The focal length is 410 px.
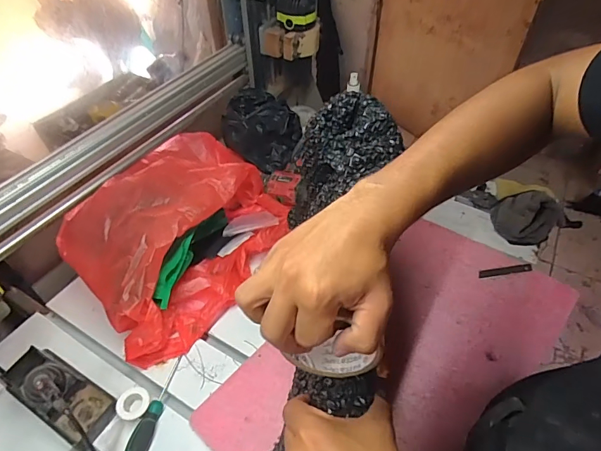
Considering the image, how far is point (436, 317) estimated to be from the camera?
0.620 m

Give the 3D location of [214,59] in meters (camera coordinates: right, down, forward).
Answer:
(-0.175, -0.339, 0.834)

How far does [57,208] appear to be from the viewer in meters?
0.640

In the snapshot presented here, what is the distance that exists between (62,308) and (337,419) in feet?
1.818

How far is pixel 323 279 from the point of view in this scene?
0.286 meters

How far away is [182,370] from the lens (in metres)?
0.615

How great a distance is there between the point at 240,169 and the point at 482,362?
1.592 feet

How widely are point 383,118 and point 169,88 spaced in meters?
0.443

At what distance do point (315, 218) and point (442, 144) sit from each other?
0.412ft

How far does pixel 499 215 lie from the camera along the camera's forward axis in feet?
2.617

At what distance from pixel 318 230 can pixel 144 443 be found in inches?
16.24

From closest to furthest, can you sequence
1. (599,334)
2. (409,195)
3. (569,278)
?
(409,195), (599,334), (569,278)

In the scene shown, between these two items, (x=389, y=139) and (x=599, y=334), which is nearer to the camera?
(x=389, y=139)

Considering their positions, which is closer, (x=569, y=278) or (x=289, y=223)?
(x=289, y=223)

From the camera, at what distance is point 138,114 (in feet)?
2.291

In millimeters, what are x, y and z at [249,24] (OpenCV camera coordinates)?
(-99, -394, 802)

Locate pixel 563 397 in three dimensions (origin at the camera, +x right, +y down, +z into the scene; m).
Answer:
(0.233, 0.152, 0.362)

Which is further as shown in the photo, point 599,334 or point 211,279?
point 599,334

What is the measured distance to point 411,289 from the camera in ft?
2.200

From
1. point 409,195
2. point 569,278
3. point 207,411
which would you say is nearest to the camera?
point 409,195

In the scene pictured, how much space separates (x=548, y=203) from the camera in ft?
2.601

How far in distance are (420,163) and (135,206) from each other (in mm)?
447

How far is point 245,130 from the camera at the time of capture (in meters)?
0.824
